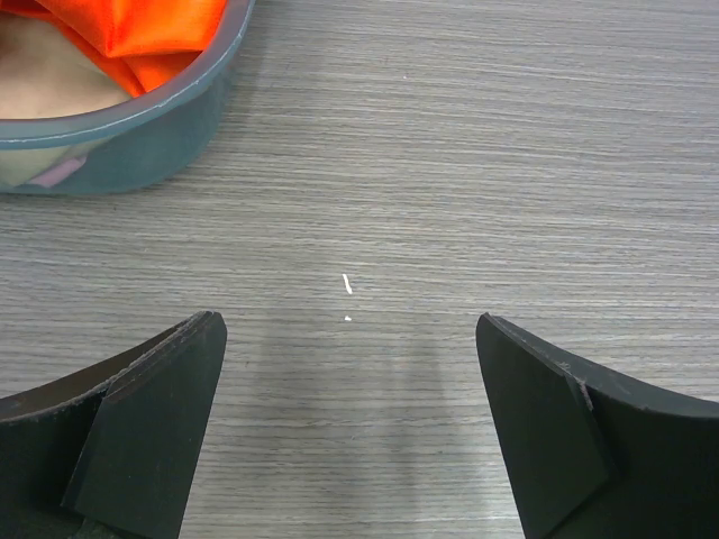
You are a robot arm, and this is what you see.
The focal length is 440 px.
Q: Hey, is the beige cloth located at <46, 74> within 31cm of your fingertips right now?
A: Yep.
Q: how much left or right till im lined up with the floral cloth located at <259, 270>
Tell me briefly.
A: There isn't a floral cloth in this view.
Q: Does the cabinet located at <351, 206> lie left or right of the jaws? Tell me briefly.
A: The camera can't see the cabinet from here.
